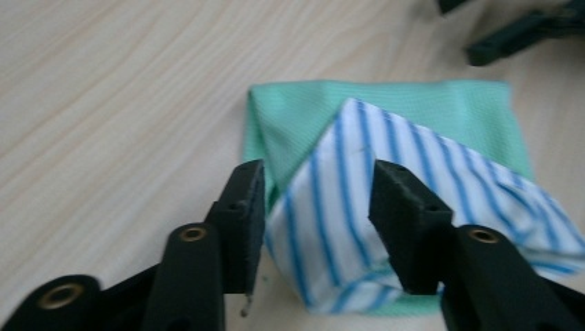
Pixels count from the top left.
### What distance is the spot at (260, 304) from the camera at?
14.9 centimetres

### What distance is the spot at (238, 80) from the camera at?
19.5 centimetres

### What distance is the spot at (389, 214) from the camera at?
8.9 centimetres

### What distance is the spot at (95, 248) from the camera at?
15.1 centimetres

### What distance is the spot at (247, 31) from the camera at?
21.0 centimetres

